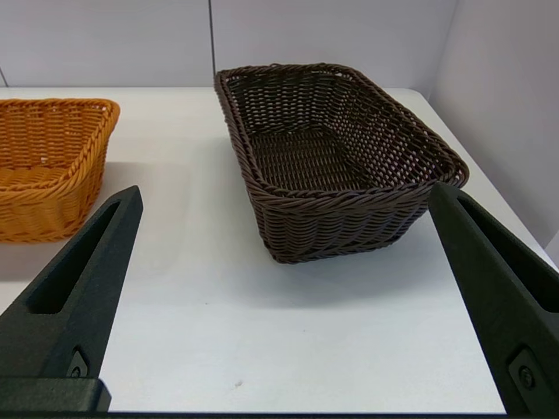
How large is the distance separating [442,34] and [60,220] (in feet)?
2.06

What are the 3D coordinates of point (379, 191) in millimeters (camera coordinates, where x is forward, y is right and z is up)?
(294, 76, 14)

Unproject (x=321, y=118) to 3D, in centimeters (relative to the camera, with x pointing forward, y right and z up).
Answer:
(53.0, 5.7, 12.7)

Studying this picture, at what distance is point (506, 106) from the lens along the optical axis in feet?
1.64

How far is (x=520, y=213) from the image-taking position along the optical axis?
47.7 cm

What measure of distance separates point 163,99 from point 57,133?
0.790ft

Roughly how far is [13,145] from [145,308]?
30.4 centimetres

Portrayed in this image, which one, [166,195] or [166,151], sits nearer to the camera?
[166,195]

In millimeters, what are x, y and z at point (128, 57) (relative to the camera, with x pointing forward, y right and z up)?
(634, -262, 264)

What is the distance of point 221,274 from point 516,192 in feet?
1.25

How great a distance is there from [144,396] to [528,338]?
0.24m

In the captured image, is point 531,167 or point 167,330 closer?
point 167,330

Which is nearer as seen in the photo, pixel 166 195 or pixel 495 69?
pixel 166 195

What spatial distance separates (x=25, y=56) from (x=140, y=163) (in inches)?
14.54

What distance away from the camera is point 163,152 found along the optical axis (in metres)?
0.50

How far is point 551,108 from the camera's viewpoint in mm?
429

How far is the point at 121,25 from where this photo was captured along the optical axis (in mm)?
599

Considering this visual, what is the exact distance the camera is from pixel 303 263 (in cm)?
34.9

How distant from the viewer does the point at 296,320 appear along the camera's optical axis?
0.30m

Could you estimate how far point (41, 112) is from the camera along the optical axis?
16.63 inches

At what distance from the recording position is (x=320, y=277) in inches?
13.21

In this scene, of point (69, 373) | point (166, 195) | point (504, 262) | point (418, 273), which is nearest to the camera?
point (69, 373)

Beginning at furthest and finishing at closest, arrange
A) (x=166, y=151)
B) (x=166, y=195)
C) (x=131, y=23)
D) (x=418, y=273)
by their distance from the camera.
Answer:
(x=131, y=23), (x=166, y=151), (x=166, y=195), (x=418, y=273)
